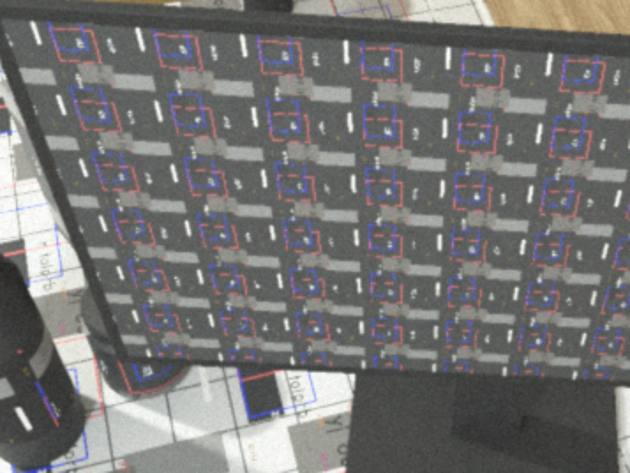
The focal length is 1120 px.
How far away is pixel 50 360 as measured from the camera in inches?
33.73

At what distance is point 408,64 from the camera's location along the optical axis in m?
0.568

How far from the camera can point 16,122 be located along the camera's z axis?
945 mm

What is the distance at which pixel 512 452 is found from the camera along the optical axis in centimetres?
88.8

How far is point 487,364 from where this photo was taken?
2.587 ft

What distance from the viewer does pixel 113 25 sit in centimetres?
57.4

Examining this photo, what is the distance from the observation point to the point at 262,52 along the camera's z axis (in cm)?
57.4

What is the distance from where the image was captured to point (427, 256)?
695mm
